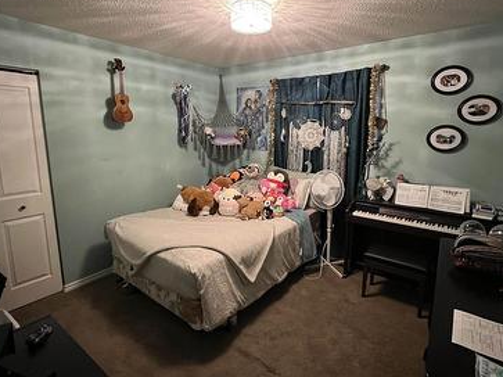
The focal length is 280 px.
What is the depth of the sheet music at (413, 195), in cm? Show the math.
Opposite edges: (394, 193), (428, 196)
True span ≈ 32.3 cm
Span in pixels = √((428 − 394)² + (196 − 193)²) = 34 px
Depth = focal length × true span / span in pixels = 280 × 32.3 / 34 = 266.0 cm
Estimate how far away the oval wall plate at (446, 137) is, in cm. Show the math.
Opposite edges: (425, 139), (466, 139)
True span ≈ 38.4 cm
Span in pixels = 466 − 425 = 41 px
Depth = focal length × true span / span in pixels = 280 × 38.4 / 41 = 262.2 cm
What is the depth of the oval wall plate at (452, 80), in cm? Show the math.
Opposite edges: (430, 80), (473, 80)
True span ≈ 38.8 cm
Span in pixels = 473 − 430 = 43 px
Depth = focal length × true span / span in pixels = 280 × 38.8 / 43 = 252.7 cm
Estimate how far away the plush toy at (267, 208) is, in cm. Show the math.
Opposite edges: (268, 199), (267, 219)
True span ≈ 20.6 cm
Span in pixels = √((268 − 267)² + (219 − 199)²) = 20 px
Depth = focal length × true span / span in pixels = 280 × 20.6 / 20 = 288.4 cm
